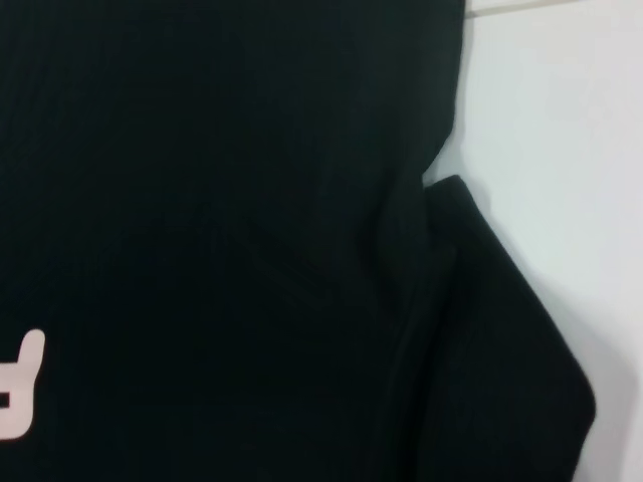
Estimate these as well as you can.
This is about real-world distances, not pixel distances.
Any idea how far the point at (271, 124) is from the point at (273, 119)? 0.002m
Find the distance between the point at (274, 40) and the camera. 0.315m
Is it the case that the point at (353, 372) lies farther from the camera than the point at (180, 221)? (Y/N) N
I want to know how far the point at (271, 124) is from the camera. 0.290m
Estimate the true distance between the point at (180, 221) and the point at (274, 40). 0.108m
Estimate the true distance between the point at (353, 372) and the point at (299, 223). 0.070m
